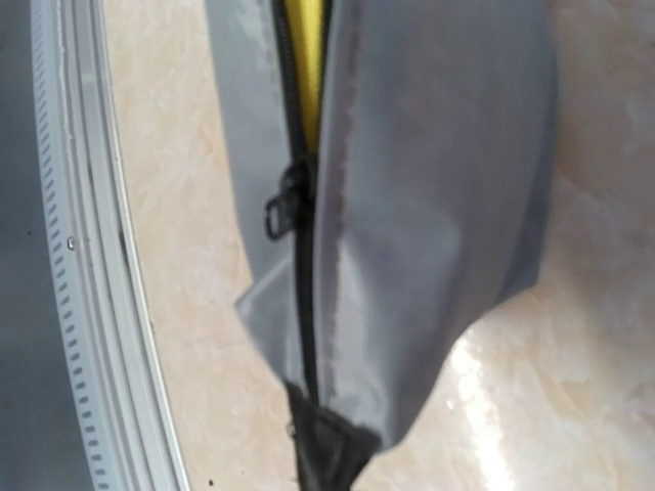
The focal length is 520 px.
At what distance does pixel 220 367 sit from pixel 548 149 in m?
0.18

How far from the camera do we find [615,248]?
0.473 feet

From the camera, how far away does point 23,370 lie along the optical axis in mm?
446

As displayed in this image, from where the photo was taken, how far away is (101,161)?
1.125 feet

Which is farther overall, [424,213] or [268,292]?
[268,292]

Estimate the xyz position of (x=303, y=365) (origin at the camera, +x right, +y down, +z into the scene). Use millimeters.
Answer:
(-3, 21, 90)

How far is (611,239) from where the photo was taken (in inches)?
5.70

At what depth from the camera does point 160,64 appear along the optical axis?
29.7 cm

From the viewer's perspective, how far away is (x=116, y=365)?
0.33 metres

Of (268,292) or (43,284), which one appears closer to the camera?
(268,292)

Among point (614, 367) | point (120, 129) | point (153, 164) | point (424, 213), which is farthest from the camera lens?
point (120, 129)

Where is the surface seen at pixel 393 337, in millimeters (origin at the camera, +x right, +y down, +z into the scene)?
(11, 14, 81)

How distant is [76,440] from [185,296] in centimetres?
19.4

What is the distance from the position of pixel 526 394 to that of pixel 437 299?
0.336 ft

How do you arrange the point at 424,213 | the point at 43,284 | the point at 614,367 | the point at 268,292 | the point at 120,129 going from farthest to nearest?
the point at 43,284 > the point at 120,129 > the point at 614,367 > the point at 268,292 > the point at 424,213

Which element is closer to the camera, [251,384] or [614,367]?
[614,367]

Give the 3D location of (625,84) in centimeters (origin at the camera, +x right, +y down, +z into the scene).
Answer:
(9.2, -4.9, 14.1)

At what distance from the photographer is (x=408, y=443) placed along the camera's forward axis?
19.0cm

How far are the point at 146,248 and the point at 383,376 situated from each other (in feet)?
0.82

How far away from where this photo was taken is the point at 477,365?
0.567 feet

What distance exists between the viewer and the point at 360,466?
0.274ft

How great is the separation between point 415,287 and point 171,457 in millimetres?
263

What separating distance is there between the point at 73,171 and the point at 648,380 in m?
0.38
